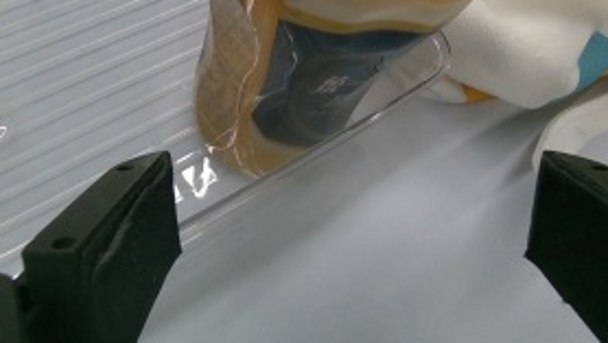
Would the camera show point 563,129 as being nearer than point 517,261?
No

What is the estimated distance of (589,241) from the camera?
8.0 centimetres

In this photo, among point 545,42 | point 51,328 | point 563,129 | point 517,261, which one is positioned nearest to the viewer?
point 51,328

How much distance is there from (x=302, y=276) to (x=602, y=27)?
0.150 metres

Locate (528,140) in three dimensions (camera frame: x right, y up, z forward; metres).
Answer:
(0.108, 0.015, 0.228)

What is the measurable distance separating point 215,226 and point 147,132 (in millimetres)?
46

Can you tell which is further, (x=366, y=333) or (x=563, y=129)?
(x=563, y=129)

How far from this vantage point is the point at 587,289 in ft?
0.268

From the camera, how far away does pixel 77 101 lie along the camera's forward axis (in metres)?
0.185

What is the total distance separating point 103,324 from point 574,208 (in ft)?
0.258

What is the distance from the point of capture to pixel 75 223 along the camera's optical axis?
0.070 metres

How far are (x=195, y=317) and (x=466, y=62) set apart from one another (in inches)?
5.59

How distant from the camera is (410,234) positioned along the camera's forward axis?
0.665 feet

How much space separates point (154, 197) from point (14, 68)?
13.8 cm

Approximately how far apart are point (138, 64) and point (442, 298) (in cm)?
15.9

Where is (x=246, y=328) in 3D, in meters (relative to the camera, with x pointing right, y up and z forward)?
(-0.021, -0.058, 0.179)

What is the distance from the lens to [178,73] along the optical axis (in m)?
0.196

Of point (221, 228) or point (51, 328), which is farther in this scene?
point (221, 228)

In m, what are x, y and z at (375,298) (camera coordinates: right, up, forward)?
(0.029, -0.051, 0.193)

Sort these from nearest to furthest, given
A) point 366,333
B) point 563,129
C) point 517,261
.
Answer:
point 366,333
point 517,261
point 563,129

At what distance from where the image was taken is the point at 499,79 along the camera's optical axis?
18.0 cm

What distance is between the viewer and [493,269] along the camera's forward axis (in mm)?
207

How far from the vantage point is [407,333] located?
0.192 m
